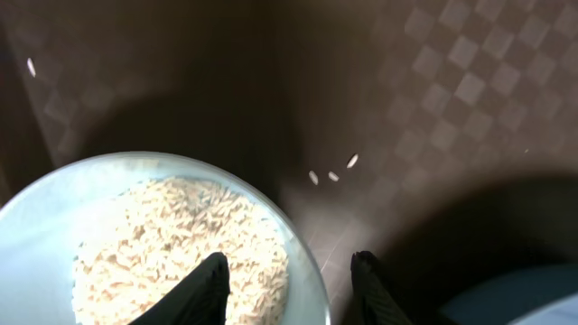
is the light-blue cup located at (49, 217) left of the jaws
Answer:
Yep.
